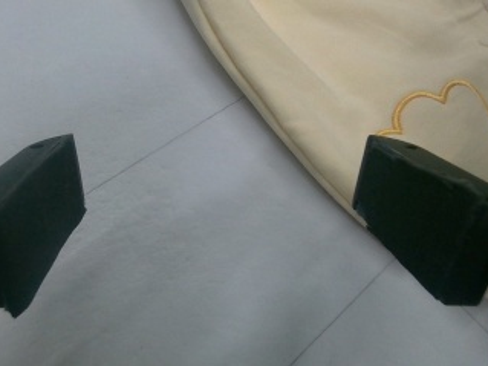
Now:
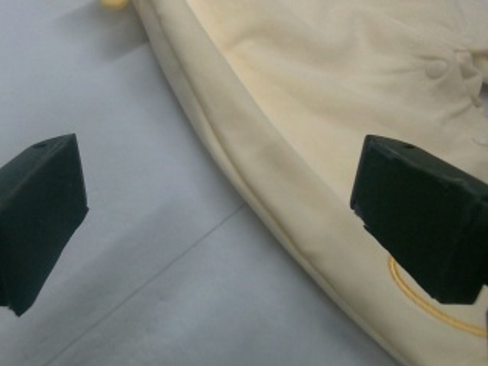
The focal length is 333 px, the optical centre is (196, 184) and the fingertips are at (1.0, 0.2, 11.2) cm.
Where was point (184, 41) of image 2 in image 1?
out of view
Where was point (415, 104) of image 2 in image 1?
[424, 10]
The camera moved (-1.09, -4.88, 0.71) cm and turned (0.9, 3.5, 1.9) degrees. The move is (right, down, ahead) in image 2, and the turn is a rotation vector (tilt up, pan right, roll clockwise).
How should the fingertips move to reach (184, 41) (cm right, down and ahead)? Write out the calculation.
Same point in image 1: out of view, so can't triangulate
Estimated depth ≈ 15.9 cm
Right of the camera = (x - centre x) · depth / focal length = (184 - 196) · 15.9 / 333 = -0.6 cm
Down from the camera = (y - centre y) · depth / focal length = (41 - 184) · 15.9 / 333 = -6.8 cm
From the fingertips = (right, down, depth) - fingertips = (-0.6, -6.8, 15.9) - (1.0, 0.2, 11.2) = (-1.6, -7.0, 4.7) cm
Between the fingers? no
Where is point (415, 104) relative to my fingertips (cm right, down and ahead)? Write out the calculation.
Same point in image 1: (424, 10)
Lens distortion: small
With the camera's turn undone = (424, 10) rotated by (-0.9, -3.5, -1.9) degrees = (388, 16)
Disparity in y = 16 - 104 = -88 px
Pixels from centre = 16 - 184 = -168 px
Depth = (focal length · move down - pixels from centre · move ahead) / disparity = (333 · (-4.88) - (-168) · 0.71) / (-88) = (-1625.04 - (-119.28)) / (-88) = -1505.76 / (-88) = 17.1 cm
Right of the camera = (x - centre x) · depth / focal length = (415 - 196) · 17.1 / 333 = 11.2 cm
Down from the camera = (y - centre y) · depth / focal length = (104 - 184) · 17.1 / 333 = -4.1 cm
From the fingertips = (right, down, depth) - fingertips = (11.2, -4.1, 17.1) - (1.0, 0.2, 11.2) = (10.2, -4.3, 5.9) cm
Between the fingers? no
